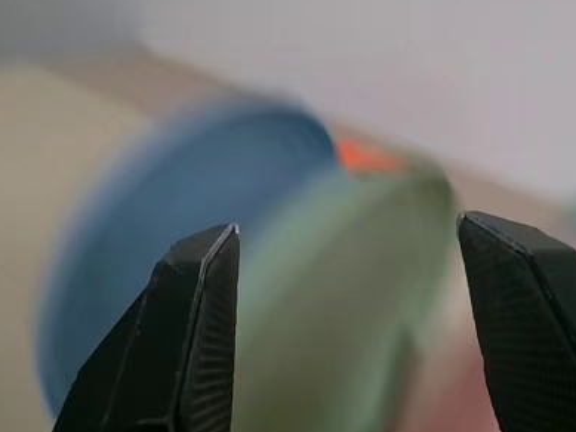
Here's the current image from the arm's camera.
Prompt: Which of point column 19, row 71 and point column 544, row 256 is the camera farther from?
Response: Point column 19, row 71.

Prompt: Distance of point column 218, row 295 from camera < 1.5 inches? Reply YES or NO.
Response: NO.

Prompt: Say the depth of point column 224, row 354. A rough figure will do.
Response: 3 inches.

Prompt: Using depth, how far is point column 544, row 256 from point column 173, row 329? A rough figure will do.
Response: 2 inches.

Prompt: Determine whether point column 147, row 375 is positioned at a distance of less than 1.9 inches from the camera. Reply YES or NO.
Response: NO.

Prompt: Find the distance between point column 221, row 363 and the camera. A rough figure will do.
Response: 3 inches.

